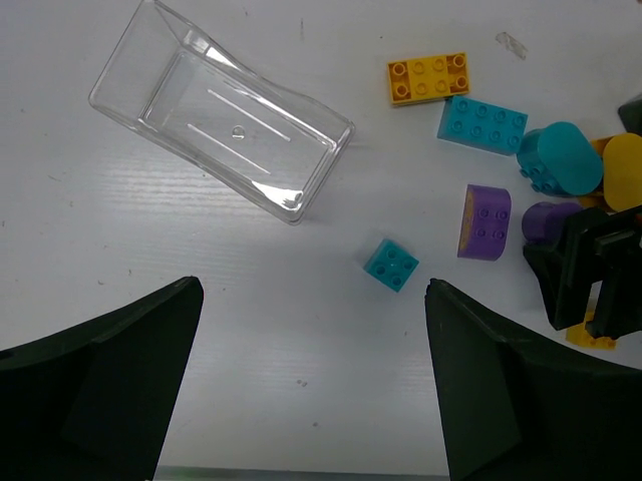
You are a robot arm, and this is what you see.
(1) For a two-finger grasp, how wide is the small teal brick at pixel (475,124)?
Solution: About 3.3 cm.
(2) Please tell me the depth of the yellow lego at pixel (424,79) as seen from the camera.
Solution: About 30.5 cm.
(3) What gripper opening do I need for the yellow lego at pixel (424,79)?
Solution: 3.2 cm
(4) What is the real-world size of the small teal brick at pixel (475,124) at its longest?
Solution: close to 6.6 cm
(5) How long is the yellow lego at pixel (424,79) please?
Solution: It comes to about 6.3 cm.
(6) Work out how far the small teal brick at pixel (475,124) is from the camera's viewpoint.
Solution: It's 30.6 cm away.
